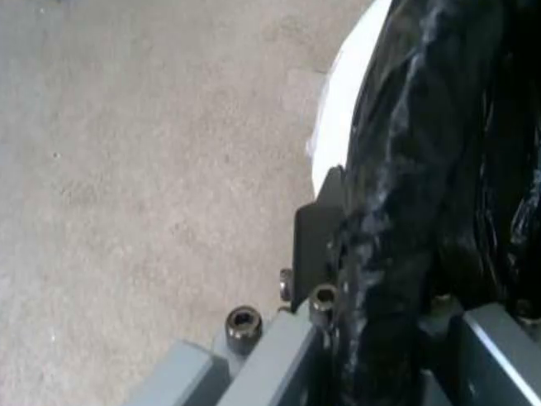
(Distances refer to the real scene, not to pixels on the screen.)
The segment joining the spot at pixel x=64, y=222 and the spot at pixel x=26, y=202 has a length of 7.2 centimetres.
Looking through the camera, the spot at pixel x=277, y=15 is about 53.5 centimetres away.
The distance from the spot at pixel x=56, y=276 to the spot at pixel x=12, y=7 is 38.7 centimetres.
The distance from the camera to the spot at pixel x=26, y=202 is 56.9 centimetres.
